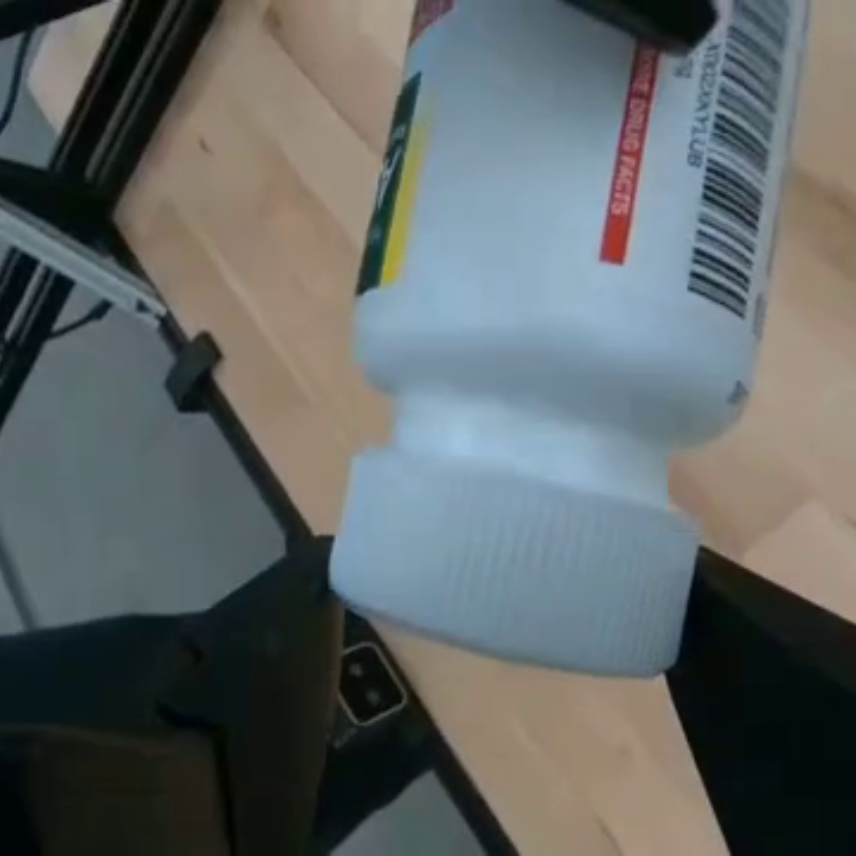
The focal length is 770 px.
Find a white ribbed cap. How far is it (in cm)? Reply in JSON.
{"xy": [526, 569], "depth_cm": 8.1}
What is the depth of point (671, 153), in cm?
8.2
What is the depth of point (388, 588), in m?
0.086
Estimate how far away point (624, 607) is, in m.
0.083
